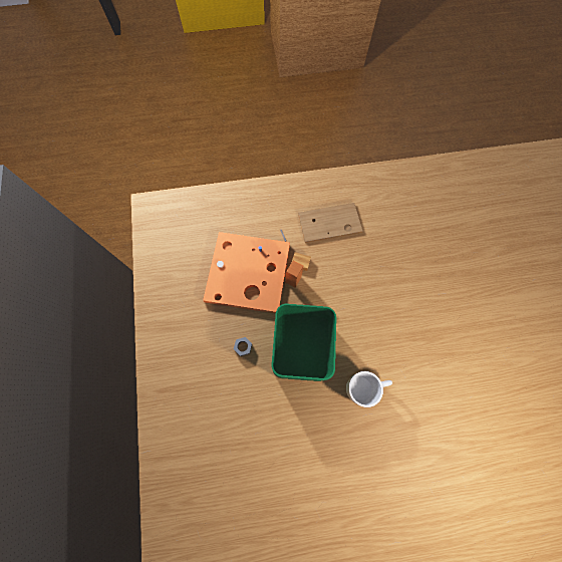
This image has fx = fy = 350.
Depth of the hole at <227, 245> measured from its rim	0.009 m
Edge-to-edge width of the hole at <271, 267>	0.024 m
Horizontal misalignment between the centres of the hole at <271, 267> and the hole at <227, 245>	0.127 m
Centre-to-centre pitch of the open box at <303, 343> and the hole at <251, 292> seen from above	0.176 m
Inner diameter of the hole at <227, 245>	0.025 m
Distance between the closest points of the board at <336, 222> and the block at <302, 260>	0.040 m
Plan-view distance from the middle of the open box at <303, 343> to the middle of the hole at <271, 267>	0.208 m
